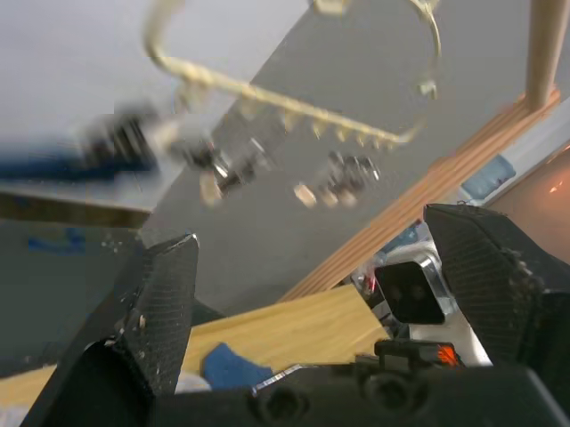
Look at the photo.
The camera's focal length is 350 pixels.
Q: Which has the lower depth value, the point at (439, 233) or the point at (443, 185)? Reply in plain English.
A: From the camera's viewpoint, the closer of the point at (439, 233) and the point at (443, 185) is the point at (439, 233).
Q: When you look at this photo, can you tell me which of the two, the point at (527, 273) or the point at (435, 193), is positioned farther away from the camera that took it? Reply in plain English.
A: In terms of distance to the camera, between the point at (527, 273) and the point at (435, 193) the larger belongs to the point at (435, 193).
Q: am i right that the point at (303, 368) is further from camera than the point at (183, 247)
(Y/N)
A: N
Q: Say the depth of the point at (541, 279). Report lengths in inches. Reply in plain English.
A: Relative to the camera, the point at (541, 279) sits at a depth of 2.5 inches.
